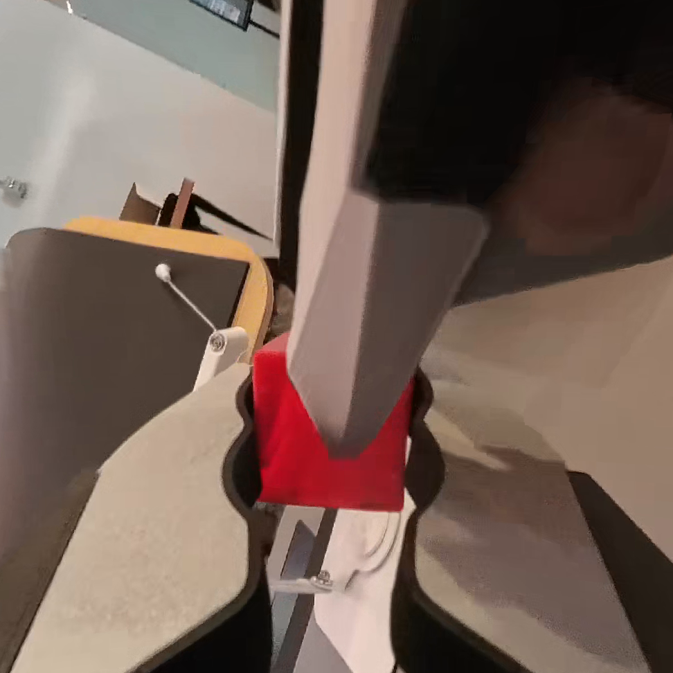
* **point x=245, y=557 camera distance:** 7.3 cm
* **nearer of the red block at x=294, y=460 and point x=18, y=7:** the red block at x=294, y=460
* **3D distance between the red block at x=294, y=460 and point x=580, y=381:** 24.0 cm
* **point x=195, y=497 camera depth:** 8.4 cm
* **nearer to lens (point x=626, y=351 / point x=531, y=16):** point x=531, y=16
